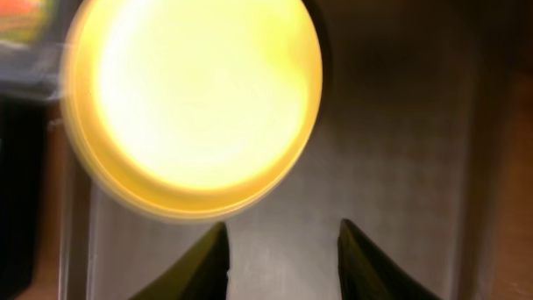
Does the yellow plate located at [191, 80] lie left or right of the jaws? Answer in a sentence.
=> To center on the yellow plate located at [191, 80], the arm must translate left.
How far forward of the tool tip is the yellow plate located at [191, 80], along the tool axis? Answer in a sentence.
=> The yellow plate located at [191, 80] lies ahead of the gripper tips, along the gripper axis, by 132 mm.
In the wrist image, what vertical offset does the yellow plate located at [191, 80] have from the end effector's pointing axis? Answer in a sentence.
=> In gripper coordinates, the vertical delta from the gripper's pointing axis to the yellow plate located at [191, 80] is 26 mm up.
